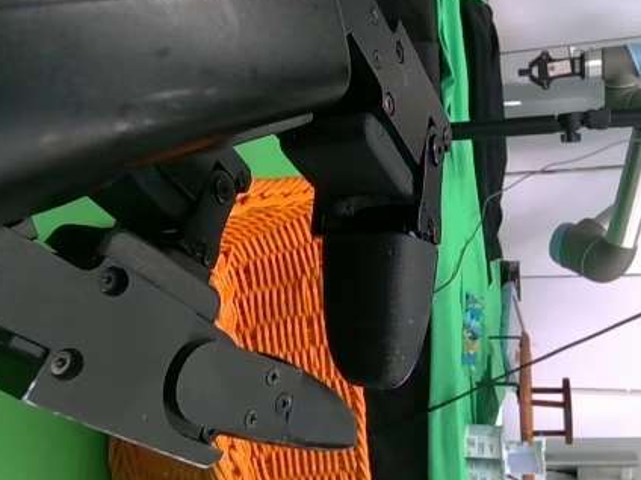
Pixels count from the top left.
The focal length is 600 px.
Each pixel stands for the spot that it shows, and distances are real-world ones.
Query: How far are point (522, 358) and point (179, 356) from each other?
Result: ~116.2cm
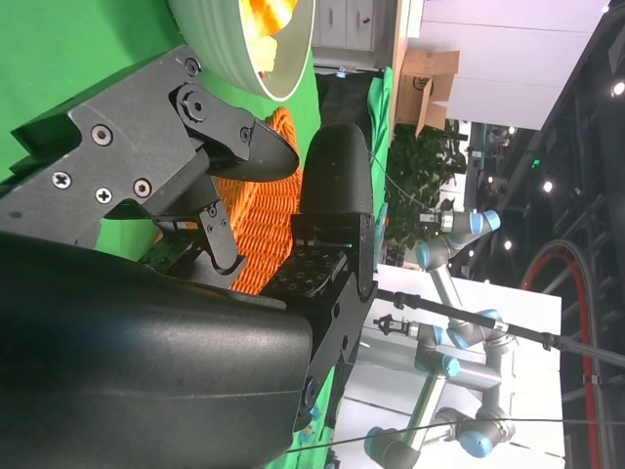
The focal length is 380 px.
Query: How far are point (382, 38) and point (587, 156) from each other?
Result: ~367.3cm
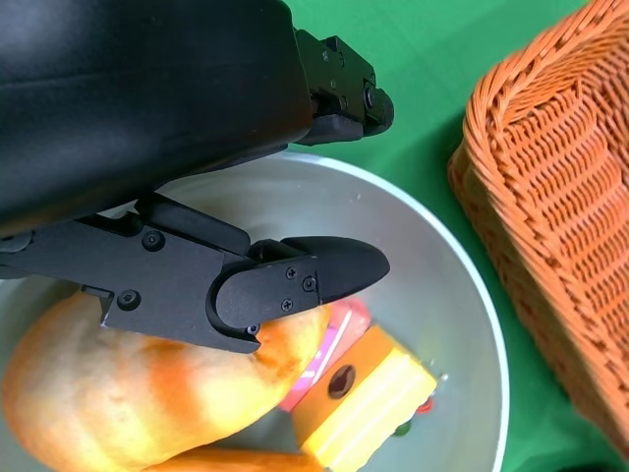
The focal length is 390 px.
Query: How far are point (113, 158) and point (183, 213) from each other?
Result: ~4.3cm
